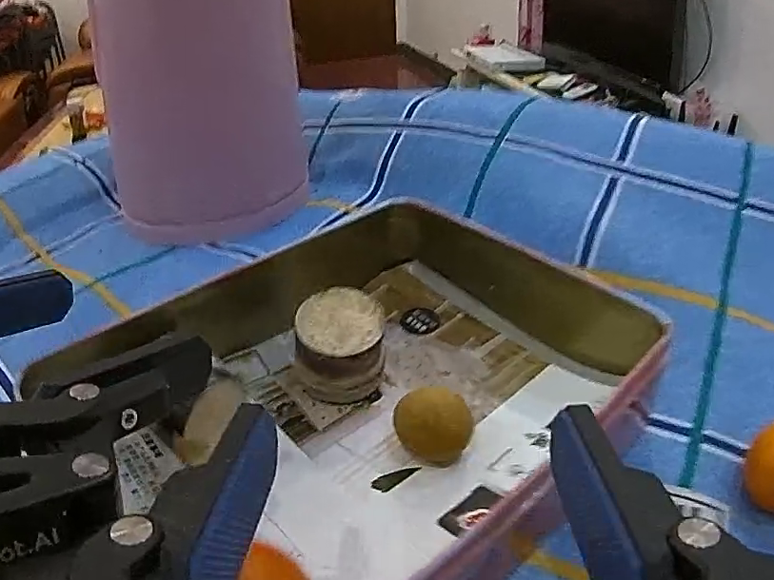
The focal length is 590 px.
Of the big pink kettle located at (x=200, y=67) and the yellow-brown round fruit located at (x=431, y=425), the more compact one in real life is the yellow-brown round fruit.
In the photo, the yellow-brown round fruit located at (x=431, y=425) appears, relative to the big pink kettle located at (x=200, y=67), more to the right.
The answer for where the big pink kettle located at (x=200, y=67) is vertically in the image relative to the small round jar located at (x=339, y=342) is up.
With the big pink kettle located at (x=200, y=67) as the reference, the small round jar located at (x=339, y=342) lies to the right in the picture.
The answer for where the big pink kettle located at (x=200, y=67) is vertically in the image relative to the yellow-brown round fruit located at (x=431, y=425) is up.
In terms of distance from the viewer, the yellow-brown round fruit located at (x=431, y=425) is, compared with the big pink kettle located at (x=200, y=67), closer.
